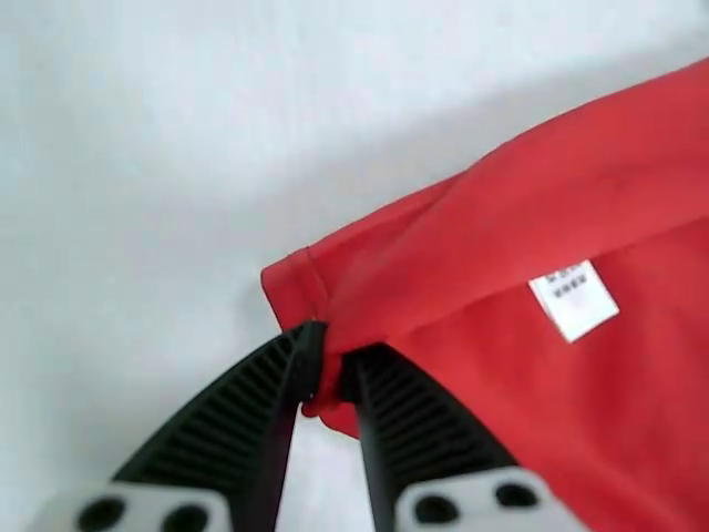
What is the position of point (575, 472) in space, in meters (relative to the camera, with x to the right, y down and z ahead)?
(0.074, 0.070, 0.169)

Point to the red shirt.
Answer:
(532, 321)

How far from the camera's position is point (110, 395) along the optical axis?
19.1 centimetres

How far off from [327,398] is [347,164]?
0.258 ft

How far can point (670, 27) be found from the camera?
154 millimetres

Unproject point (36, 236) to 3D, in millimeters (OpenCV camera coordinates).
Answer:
(-116, -10, 182)

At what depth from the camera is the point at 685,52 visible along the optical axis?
15.5cm

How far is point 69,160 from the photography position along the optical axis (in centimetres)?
17.6

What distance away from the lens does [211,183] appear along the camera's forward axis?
0.17 metres

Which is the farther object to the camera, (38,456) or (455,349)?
(38,456)

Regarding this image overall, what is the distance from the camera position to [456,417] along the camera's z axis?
97 millimetres

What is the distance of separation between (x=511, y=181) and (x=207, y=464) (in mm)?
112

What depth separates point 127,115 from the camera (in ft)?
0.56

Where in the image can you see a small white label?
(573, 300)

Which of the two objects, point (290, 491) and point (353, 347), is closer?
point (353, 347)

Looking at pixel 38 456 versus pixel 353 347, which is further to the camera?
pixel 38 456

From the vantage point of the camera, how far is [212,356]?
0.18 m

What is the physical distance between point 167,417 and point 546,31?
18.8 cm
